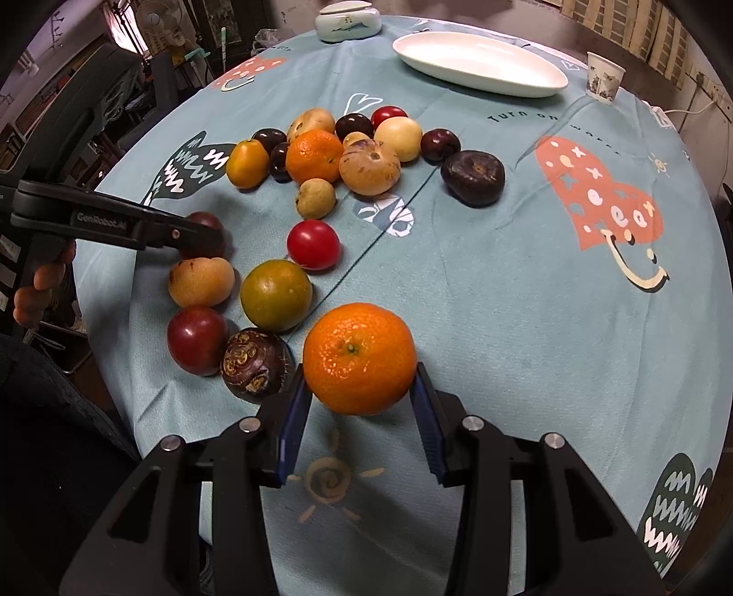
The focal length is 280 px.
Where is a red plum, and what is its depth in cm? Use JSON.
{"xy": [197, 339], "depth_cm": 13.0}
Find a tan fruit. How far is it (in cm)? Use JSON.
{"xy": [200, 281], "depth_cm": 14.2}
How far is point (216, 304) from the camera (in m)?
0.158
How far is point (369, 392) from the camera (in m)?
0.095
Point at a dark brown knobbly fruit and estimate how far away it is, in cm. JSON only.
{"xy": [252, 364], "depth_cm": 13.2}
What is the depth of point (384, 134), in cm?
18.3
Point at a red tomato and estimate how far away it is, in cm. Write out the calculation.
Position in the image: (314, 244)
Edge pixels: (292, 229), (337, 262)
Size in the image = √((337 − 292)² + (262 − 229)²) = 56 px
True size ≈ 3.3 cm
Distance = focal length × true size ÷ size in the image = 280 × 3.3 ÷ 56 = 16.5 cm
